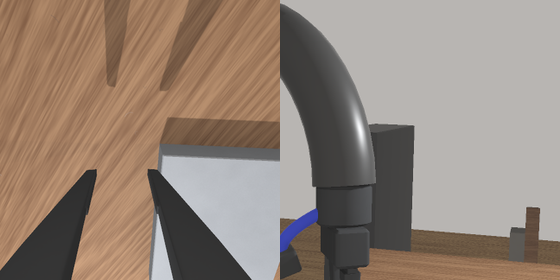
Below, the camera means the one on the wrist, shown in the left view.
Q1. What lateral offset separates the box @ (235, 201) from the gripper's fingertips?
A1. right by 0.090 m

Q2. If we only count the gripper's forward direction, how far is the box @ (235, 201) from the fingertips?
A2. approximately 0.019 m

